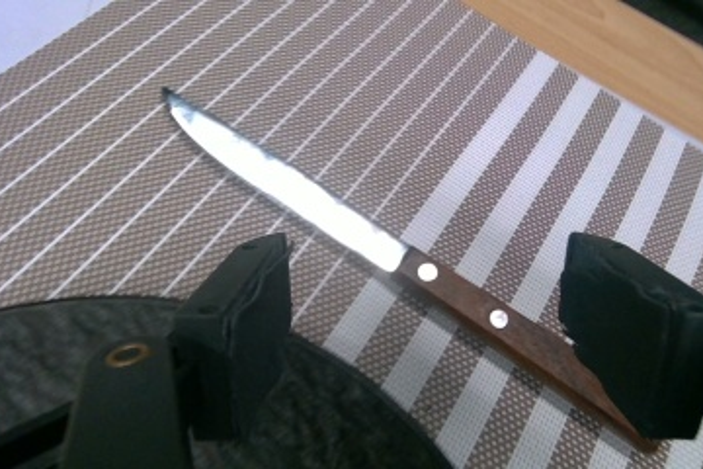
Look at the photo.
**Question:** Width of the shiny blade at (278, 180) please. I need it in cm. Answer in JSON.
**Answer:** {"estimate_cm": 1.3}

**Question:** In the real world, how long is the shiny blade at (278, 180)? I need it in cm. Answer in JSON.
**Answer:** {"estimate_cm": 10.5}

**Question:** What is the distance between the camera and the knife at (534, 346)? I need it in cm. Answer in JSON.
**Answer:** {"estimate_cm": 13.5}

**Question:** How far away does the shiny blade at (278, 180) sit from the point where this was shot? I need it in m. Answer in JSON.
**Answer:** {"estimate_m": 0.154}

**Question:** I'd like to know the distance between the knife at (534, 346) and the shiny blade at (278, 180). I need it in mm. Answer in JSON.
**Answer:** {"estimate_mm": 104}

